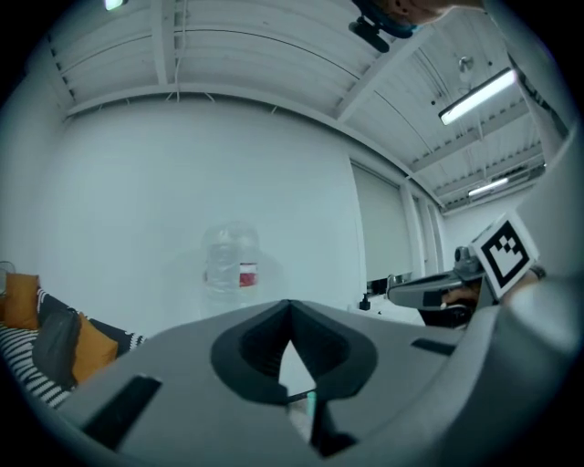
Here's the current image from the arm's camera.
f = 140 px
point (x=286, y=177) camera distance (inches) = 41.5
camera range to point (x=338, y=215) (inches) = 45.9
closer to viewer point (x=392, y=127) vs point (x=184, y=199) = point (x=184, y=199)
point (x=180, y=233) z distance from camera (inches) = 27.5
point (x=399, y=245) camera distance (inches) = 71.2
point (x=401, y=128) depth estimate (inches) = 52.0
